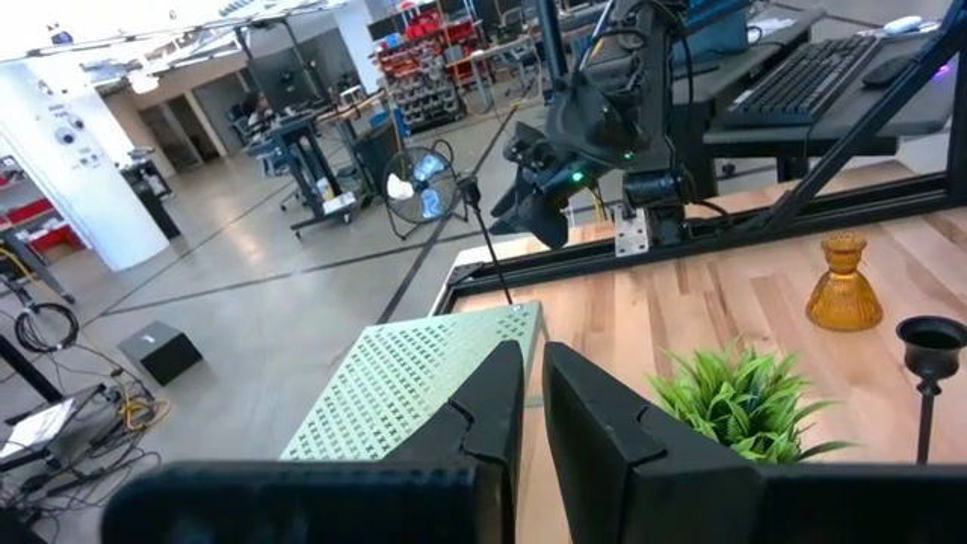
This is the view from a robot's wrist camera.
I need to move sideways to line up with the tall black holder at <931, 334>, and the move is 24.9 centimetres to the right.
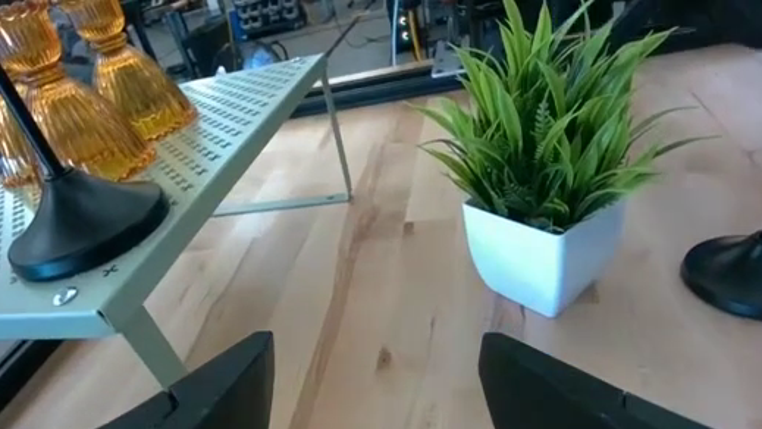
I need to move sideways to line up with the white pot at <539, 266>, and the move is 10.2 centimetres to the right.
